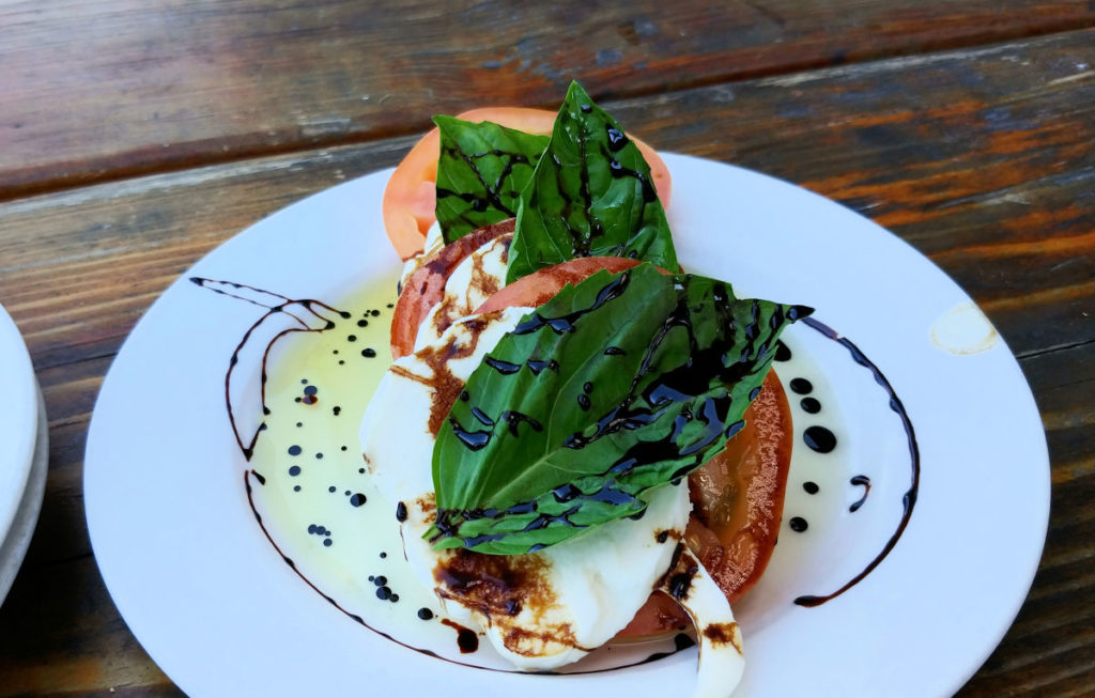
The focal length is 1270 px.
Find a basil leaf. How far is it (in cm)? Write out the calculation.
Location: (597, 408)
Edges: (426, 537), (797, 307)
Size in the image = √((797 - 426)² + (537 - 307)²) = 437 px
Real size ≈ 8.7 cm
Depth = focal length × real size / size in the image = 1270 × 8.7 / 437 = 25.3 cm
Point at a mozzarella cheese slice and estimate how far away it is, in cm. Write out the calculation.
Location: (522, 585)
Edges: (381, 381), (611, 637)
Size in the image = √((611 - 381)² + (637 - 381)²) = 344 px
Real size ≈ 7.0 cm
Depth = focal length × real size / size in the image = 1270 × 7.0 / 344 = 25.8 cm
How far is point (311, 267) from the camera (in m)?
0.355
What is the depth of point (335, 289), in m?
0.354
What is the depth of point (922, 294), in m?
0.334
